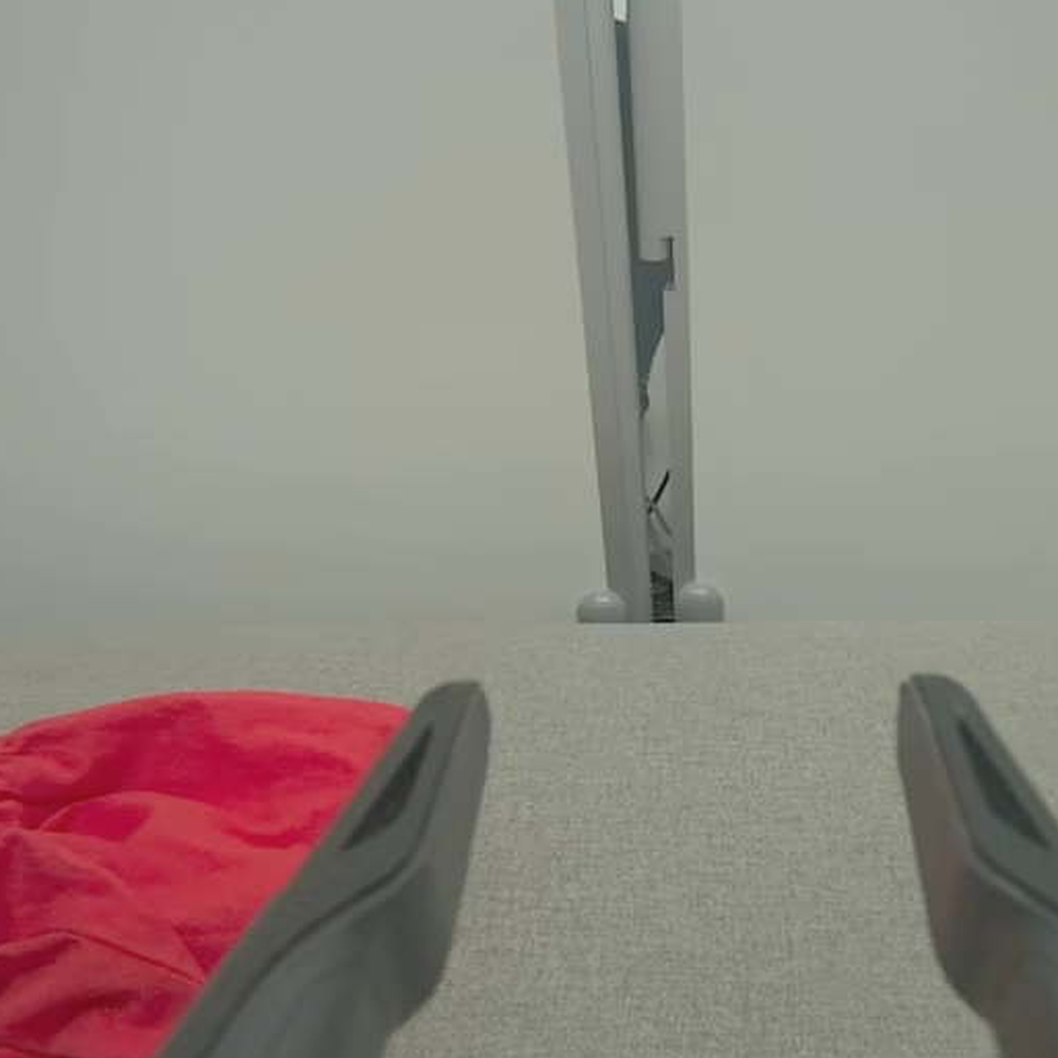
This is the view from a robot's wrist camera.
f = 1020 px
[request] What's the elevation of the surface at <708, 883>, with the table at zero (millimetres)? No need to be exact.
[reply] About 0 millimetres.
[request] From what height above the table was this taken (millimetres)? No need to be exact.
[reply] About 222 millimetres.
